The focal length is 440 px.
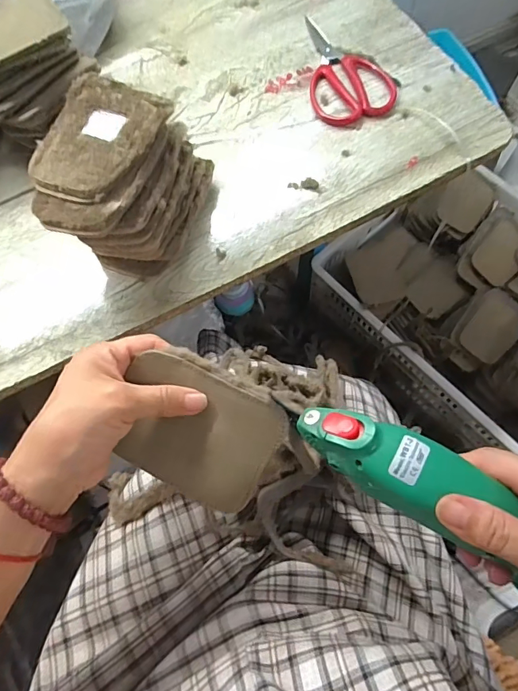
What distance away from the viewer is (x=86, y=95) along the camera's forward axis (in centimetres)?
40.2

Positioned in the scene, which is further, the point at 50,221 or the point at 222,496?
the point at 50,221

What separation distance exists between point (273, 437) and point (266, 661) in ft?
0.454

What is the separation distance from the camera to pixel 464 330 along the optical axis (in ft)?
2.756

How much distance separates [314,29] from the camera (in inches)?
23.23

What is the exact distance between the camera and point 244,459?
297 mm

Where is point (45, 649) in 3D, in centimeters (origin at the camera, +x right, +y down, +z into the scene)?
(-16.8, 23.8, 34.9)

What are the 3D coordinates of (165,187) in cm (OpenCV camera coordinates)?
(-8.5, -14.4, 40.6)

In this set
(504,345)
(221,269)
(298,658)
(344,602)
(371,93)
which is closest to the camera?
(298,658)

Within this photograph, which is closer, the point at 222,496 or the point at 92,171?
the point at 222,496

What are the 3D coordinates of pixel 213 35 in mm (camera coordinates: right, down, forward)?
(-61, -417, 598)

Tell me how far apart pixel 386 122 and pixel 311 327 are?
495mm

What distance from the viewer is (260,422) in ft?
0.952

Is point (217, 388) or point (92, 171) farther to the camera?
point (92, 171)

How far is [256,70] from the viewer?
22.27 inches

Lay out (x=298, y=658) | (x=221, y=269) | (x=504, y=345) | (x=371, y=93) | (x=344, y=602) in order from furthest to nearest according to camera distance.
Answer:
1. (x=504, y=345)
2. (x=371, y=93)
3. (x=221, y=269)
4. (x=344, y=602)
5. (x=298, y=658)

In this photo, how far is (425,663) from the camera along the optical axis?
0.248m

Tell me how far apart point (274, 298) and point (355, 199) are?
56.4cm

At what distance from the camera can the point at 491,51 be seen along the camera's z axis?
1343 mm

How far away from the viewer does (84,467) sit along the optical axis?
0.860 feet

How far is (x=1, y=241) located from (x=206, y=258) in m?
0.228

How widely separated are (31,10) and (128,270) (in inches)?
11.25

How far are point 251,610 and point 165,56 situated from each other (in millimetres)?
643
